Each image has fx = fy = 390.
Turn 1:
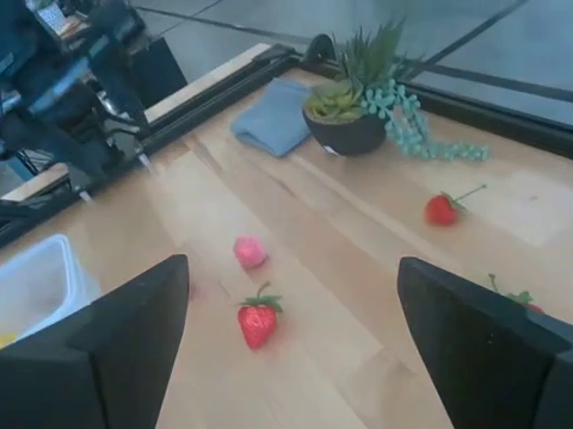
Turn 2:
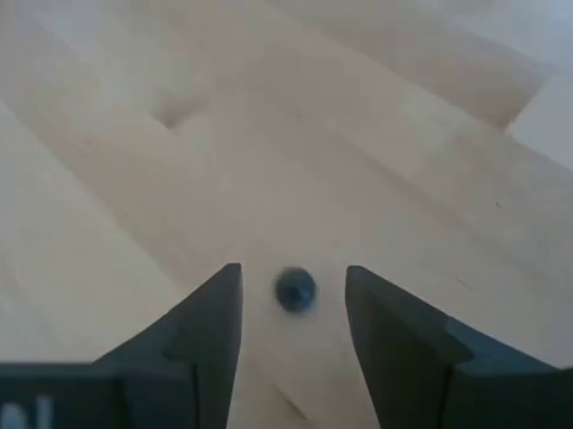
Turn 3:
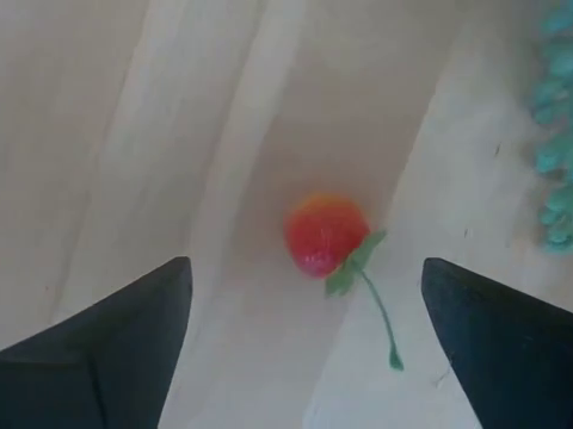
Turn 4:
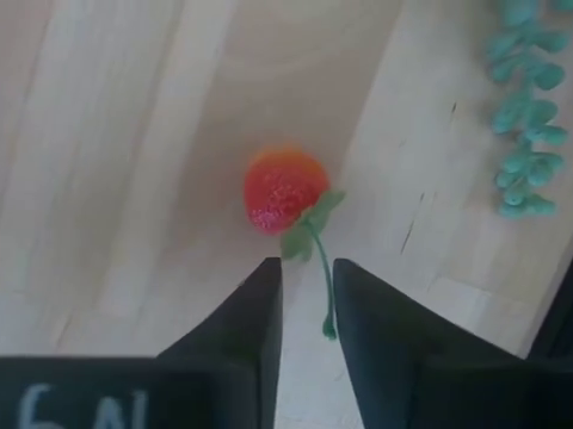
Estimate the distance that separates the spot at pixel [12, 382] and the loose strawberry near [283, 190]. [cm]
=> 8.5
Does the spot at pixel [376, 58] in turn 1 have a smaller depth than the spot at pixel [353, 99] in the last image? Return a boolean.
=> False
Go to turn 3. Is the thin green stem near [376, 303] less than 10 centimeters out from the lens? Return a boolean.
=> False
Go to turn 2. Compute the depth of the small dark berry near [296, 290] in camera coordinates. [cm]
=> 15.1
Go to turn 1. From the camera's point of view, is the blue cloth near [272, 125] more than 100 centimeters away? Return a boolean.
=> False
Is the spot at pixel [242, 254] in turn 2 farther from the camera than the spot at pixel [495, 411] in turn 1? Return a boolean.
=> True
